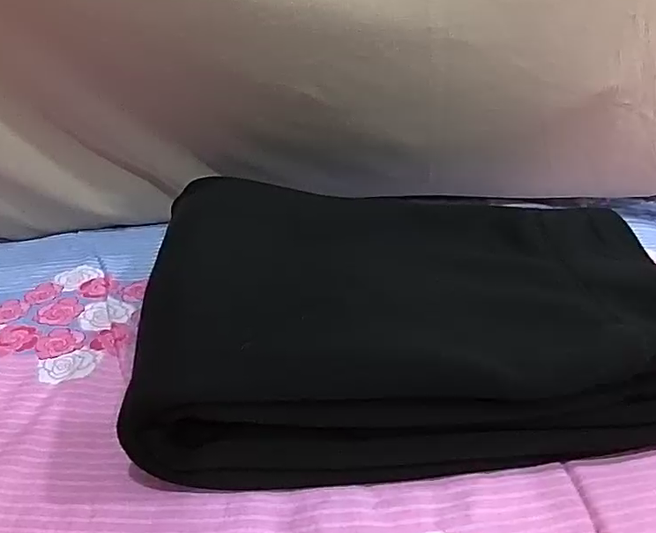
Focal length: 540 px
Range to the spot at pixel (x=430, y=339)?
about 0.206m
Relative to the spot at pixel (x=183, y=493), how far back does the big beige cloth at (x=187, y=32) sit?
about 0.126m
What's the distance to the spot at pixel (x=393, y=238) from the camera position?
about 0.291m
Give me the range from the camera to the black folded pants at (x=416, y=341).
about 0.202m
